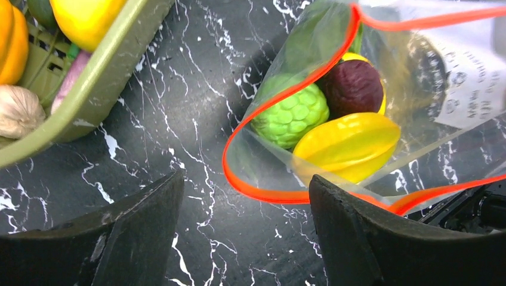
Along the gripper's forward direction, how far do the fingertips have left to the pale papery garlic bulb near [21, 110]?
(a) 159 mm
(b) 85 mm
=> (b) 85 mm
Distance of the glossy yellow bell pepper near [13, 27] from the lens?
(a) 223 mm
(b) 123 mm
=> (a) 223 mm
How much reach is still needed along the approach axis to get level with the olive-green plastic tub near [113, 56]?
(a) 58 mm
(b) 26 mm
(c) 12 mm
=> (a) 58 mm
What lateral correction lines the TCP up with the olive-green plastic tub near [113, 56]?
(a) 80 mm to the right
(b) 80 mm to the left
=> (b) 80 mm to the left
